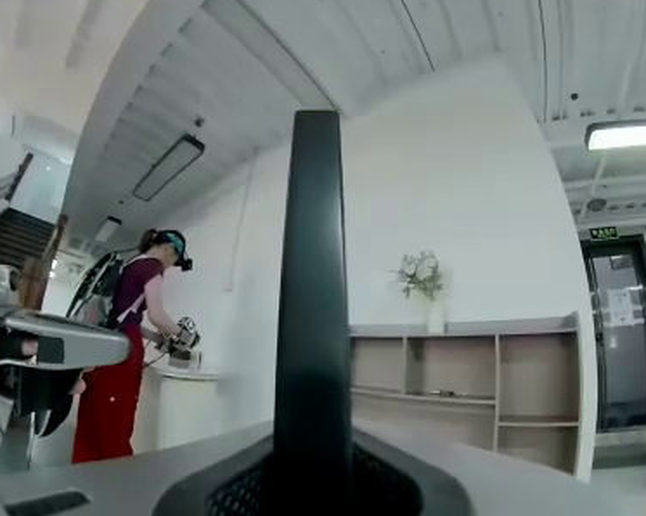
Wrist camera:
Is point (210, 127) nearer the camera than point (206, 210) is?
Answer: yep
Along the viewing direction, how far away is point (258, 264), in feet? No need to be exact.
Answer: 6 feet or so.
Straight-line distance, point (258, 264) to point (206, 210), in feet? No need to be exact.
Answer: Roughly 4 feet.
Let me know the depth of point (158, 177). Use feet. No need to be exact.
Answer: Around 7 feet.
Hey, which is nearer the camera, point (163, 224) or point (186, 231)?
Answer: Closer: point (186, 231)
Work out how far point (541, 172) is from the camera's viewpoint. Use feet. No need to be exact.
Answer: Maybe 3 feet.
